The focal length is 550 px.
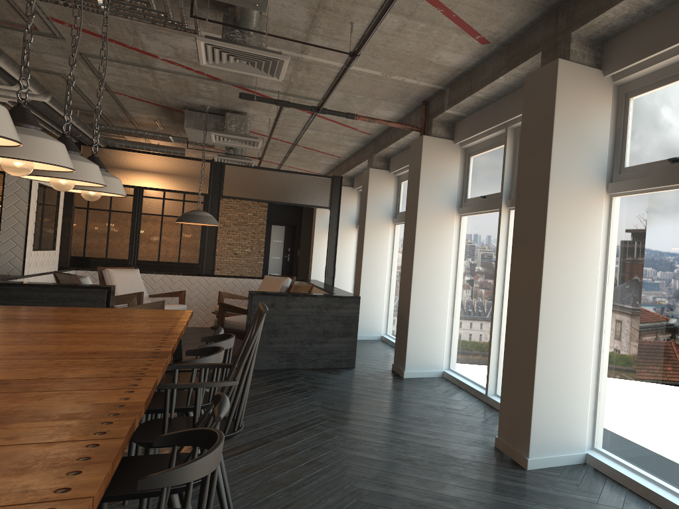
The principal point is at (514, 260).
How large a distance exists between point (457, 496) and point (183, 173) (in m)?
8.45

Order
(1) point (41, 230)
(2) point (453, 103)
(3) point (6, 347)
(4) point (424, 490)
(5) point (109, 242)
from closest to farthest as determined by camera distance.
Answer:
(3) point (6, 347), (4) point (424, 490), (2) point (453, 103), (1) point (41, 230), (5) point (109, 242)

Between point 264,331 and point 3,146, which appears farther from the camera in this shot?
point 264,331

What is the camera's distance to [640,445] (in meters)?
3.43

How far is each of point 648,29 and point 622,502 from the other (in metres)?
2.81

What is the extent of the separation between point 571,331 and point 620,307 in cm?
36

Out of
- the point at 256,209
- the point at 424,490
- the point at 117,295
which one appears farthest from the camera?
the point at 256,209

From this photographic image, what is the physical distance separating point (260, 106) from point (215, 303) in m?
3.49

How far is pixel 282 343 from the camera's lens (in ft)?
19.7

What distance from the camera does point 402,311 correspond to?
6.28 metres

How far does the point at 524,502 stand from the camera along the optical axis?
10.0ft

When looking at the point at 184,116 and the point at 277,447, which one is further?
the point at 184,116

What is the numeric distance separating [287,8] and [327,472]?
10.9ft

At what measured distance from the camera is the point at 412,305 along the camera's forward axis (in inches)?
238

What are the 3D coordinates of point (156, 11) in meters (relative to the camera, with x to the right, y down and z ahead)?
(-2.54, -1.76, 3.90)

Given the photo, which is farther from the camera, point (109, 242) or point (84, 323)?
point (109, 242)

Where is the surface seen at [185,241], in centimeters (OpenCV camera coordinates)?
(-601, -34, 1009)

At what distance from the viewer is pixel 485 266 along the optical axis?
18.6ft

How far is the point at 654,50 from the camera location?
131 inches

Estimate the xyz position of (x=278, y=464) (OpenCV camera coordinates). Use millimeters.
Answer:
(-1420, 1235, 3324)

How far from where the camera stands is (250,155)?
10761mm

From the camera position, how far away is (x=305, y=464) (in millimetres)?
3355

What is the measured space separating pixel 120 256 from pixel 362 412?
25.2 ft
